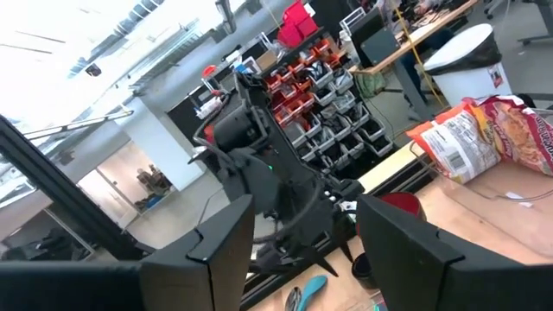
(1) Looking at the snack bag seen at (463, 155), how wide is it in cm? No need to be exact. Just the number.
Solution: 8
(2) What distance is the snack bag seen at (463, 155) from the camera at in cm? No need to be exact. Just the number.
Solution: 46
